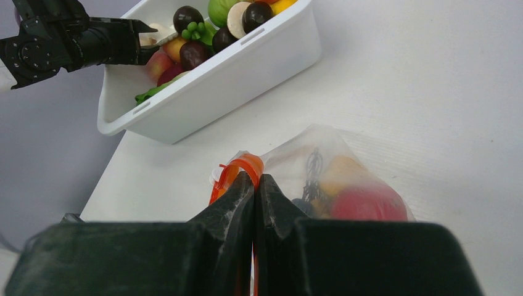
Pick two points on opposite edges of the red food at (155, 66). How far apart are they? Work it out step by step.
Real size ≈ 6.1 cm
Endpoints: (148, 74), (167, 55)
Size in the image = √((167 − 148)² + (74 − 55)²) = 27 px
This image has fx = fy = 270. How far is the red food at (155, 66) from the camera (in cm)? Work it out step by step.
Distance from the camera = focal length × real size ÷ size in the image = 270 × 6.1 ÷ 27 = 61.0 cm
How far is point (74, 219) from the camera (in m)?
0.635
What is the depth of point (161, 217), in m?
0.510
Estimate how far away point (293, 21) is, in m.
0.349
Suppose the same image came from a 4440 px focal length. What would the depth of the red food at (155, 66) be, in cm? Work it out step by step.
Distance from the camera = focal length × real size ÷ size in the image = 4440 × 6.1 ÷ 27 = 1003.1 cm
